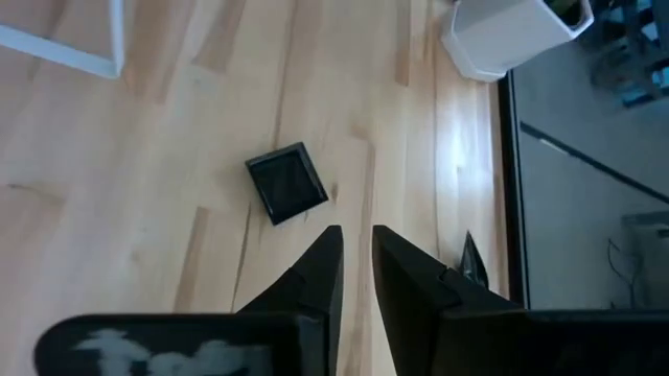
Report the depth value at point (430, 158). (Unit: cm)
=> Point (430, 158) sits about 43.0 cm away.
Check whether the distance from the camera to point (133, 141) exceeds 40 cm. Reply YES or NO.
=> NO
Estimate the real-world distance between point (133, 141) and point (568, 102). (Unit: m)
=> Around 2.992 m, point to point.
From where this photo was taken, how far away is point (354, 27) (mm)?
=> About 419 mm.
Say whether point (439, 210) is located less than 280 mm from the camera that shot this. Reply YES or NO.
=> NO
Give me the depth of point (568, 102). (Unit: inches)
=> The depth is 98.4 in.
